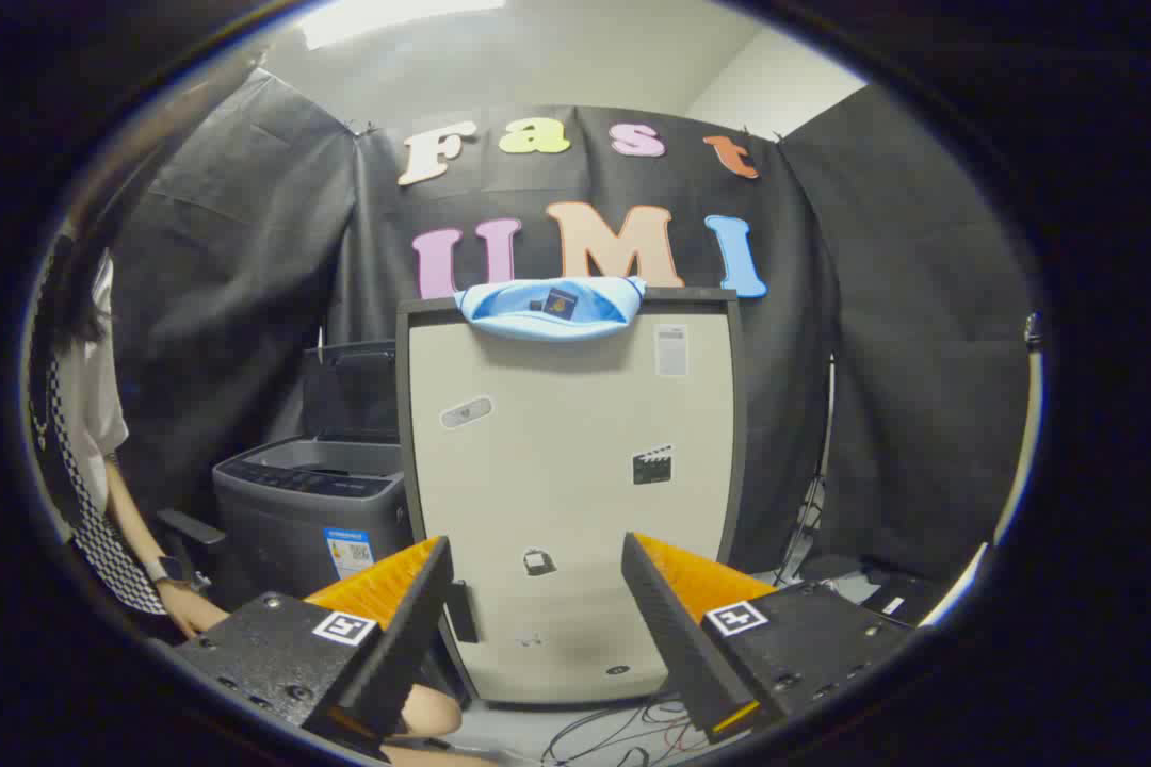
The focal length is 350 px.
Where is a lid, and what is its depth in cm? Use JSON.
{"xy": [349, 408], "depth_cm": 63.9}
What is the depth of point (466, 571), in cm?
32.9
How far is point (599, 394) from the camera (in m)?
0.318
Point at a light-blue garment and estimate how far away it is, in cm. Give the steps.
Position in the image: (496, 305)
Edges: (462, 314), (639, 306)
Size in pixels = √((639 − 462)² + (314 − 306)²) = 177 px
True size ≈ 15.8 cm
Depth = focal length × true size / size in pixels = 350 × 15.8 / 177 = 31.2 cm
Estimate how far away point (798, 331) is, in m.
0.762
